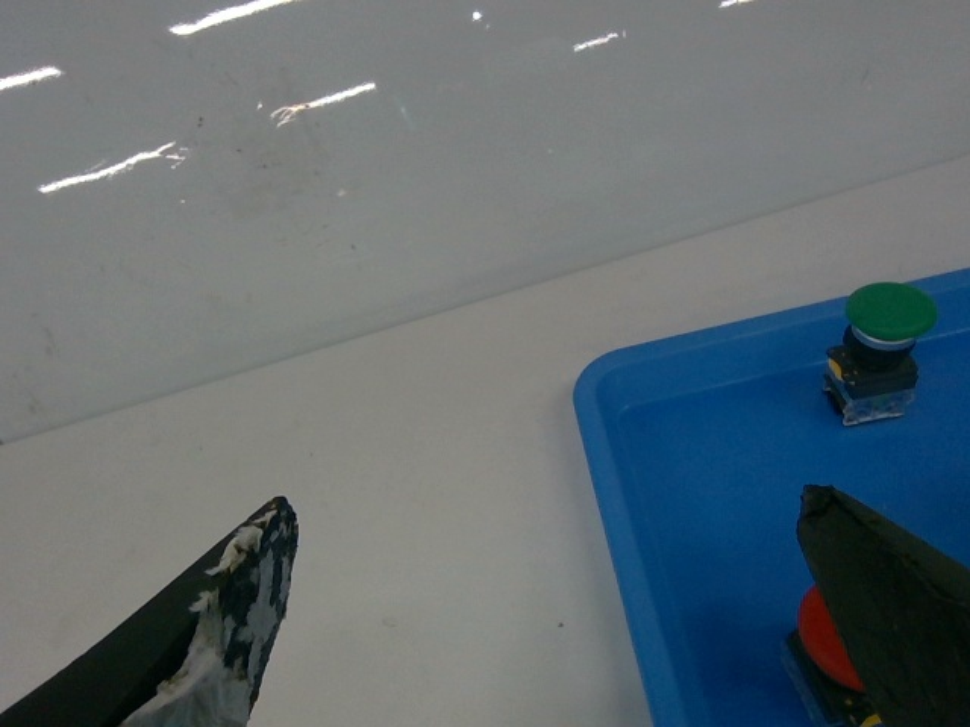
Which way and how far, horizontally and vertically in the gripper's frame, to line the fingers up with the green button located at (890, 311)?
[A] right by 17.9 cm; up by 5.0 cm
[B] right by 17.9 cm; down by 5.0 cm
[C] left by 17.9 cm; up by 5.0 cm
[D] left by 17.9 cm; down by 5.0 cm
B
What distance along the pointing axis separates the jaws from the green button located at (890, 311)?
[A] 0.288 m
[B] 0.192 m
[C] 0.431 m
B
